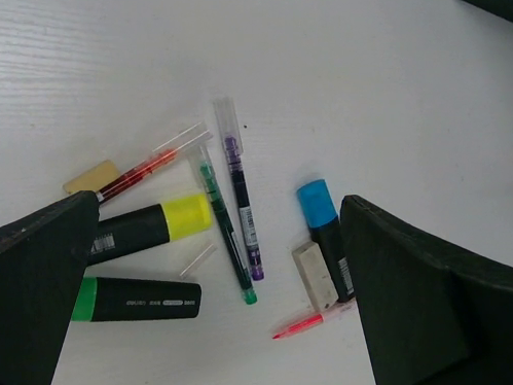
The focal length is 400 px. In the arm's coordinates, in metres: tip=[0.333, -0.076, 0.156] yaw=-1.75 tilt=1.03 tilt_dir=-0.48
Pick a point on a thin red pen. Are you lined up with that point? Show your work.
Thin red pen: pixel (305, 322)
Going straight down, the gripper lands at: (134, 194)
Offset right in the picture ≈ 0.140 m
Offset up in the picture ≈ -0.104 m
Picture right, in the arm's axes = (cos(yaw), sin(yaw)) = (cos(-1.75), sin(-1.75)) = (-0.178, -0.984)
Picture up, in the arm's axes = (-sin(yaw), cos(yaw)) = (0.984, -0.178)
Move = offset right × picture right + offset up × picture up = 0.140 × (-0.178, -0.984) + (-0.104) × (0.984, -0.178) = (-0.127, -0.119) m
Goal = tip + move = (0.333, -0.076) + (-0.127, -0.119) = (0.206, -0.195) m
Distance to move = √((-0.127)² + (-0.119)²) = 0.174 m
Lined up (within 0.02 m)? 0.174 ≥ 0.02, so no
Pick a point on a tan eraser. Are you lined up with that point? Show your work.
Tan eraser: pixel (93, 176)
Going straight down, the gripper lands at: (134, 194)
Offset right in the picture ≈ -0.030 m
Offset up in the picture ≈ 0.012 m
Picture right, in the arm's axes = (cos(yaw), sin(yaw)) = (cos(-1.75), sin(-1.75)) = (-0.178, -0.984)
Picture up, in the arm's axes = (-sin(yaw), cos(yaw)) = (0.984, -0.178)
Move = offset right × picture right + offset up × picture up = -0.030 × (-0.178, -0.984) + 0.012 × (0.984, -0.178) = (0.017, 0.027) m
Goal = tip + move = (0.333, -0.076) + (0.017, 0.027) = (0.350, -0.049) m
Distance to move = √(0.017² + 0.027²) = 0.032 m
Lined up (within 0.02 m)? 0.032 ≥ 0.02, so no
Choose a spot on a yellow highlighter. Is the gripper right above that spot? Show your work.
Yellow highlighter: pixel (147, 223)
Going straight down, the gripper lands at: (134, 194)
Offset right in the picture ≈ 0.005 m
Offset up in the picture ≈ -0.018 m
Picture right, in the arm's axes = (cos(yaw), sin(yaw)) = (cos(-1.75), sin(-1.75)) = (-0.178, -0.984)
Picture up, in the arm's axes = (-sin(yaw), cos(yaw)) = (0.984, -0.178)
Move = offset right × picture right + offset up × picture up = 0.005 × (-0.178, -0.984) + (-0.018) × (0.984, -0.178) = (-0.019, -0.002) m
Goal = tip + move = (0.333, -0.076) + (-0.019, -0.002) = (0.314, -0.078) m
Distance to move = √((-0.019)² + (-0.002)²) = 0.019 m
Lined up (within 0.02 m)? 0.019 < 0.02, so yes
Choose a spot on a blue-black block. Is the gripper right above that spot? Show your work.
Blue-black block: pixel (326, 237)
Going straight down, the gripper lands at: (134, 194)
Offset right in the picture ≈ 0.149 m
Offset up in the picture ≈ -0.034 m
Picture right, in the arm's axes = (cos(yaw), sin(yaw)) = (cos(-1.75), sin(-1.75)) = (-0.178, -0.984)
Picture up, in the arm's axes = (-sin(yaw), cos(yaw)) = (0.984, -0.178)
Move = offset right × picture right + offset up × picture up = 0.149 × (-0.178, -0.984) + (-0.034) × (0.984, -0.178) = (-0.060, -0.141) m
Goal = tip + move = (0.333, -0.076) + (-0.060, -0.141) = (0.273, -0.217) m
Distance to move = √((-0.060)² + (-0.141)²) = 0.153 m
Lined up (within 0.02 m)? 0.153 ≥ 0.02, so no
